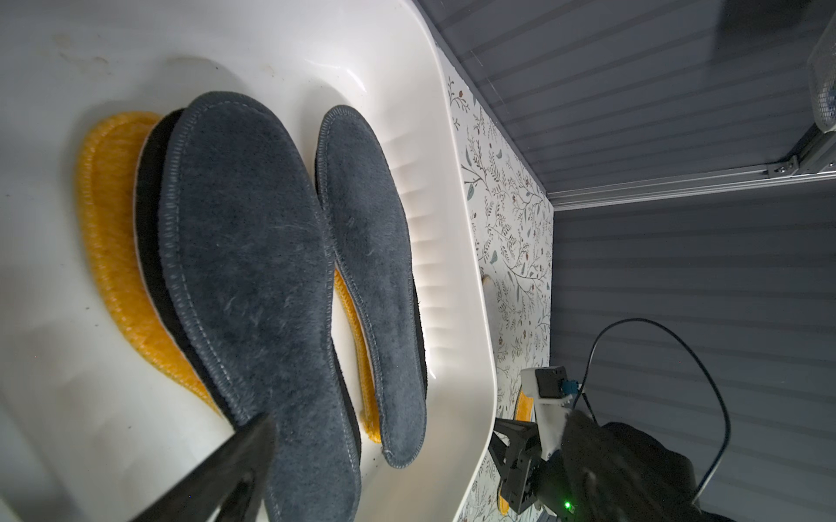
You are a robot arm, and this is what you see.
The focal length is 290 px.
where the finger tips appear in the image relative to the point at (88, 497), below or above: above
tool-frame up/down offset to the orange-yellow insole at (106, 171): 6.4 cm up
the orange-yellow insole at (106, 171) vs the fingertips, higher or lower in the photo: higher
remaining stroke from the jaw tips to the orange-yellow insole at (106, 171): 6.4 cm
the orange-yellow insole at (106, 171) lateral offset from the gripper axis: 13.1 cm left
